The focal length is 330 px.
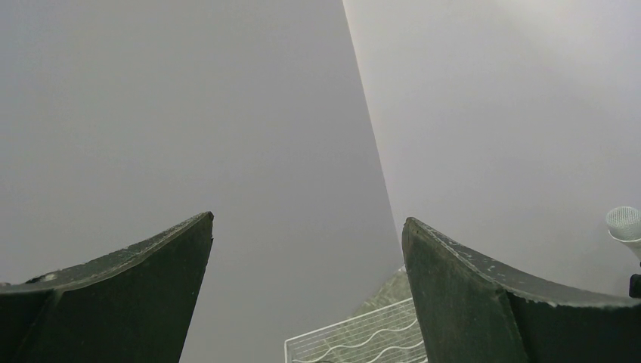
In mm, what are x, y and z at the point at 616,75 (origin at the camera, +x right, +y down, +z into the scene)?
(485, -177, 527)

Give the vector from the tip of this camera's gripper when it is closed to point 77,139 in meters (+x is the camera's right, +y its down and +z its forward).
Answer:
(-0.367, -0.085, 0.348)

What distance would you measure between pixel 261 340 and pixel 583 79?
0.799 metres

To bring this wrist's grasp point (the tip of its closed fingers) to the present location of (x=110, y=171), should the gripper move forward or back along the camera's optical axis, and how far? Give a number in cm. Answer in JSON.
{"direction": "forward", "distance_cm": 37.7}

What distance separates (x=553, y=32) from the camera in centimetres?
56.3

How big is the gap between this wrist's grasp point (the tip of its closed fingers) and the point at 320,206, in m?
0.664

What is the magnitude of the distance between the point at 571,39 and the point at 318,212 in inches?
23.44

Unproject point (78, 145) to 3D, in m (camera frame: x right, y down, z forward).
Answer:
(-0.372, -0.059, 0.498)

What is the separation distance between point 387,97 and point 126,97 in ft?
1.965

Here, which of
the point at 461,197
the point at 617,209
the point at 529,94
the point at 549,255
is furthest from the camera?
the point at 461,197

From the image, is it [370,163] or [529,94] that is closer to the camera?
[529,94]

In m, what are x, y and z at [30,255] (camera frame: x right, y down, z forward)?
(-0.416, 0.104, 0.464)

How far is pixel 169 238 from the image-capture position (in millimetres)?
111

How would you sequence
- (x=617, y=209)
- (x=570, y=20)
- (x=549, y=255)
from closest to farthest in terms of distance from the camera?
(x=617, y=209) → (x=570, y=20) → (x=549, y=255)

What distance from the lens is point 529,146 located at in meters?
0.656

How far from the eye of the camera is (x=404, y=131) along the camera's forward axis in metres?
0.859

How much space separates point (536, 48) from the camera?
589mm

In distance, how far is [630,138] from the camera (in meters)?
0.542

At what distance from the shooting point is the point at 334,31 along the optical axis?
0.835 meters

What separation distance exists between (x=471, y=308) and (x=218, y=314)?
656mm

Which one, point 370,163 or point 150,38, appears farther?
point 370,163

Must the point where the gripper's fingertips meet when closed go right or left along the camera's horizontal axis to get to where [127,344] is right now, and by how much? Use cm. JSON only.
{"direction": "left", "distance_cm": 4.4}

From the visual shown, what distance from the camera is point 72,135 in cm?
49.3

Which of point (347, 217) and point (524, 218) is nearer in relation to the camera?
point (524, 218)

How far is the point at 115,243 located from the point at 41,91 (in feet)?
0.824

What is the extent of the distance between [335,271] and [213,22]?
0.636m

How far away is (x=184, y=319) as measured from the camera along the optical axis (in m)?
0.120
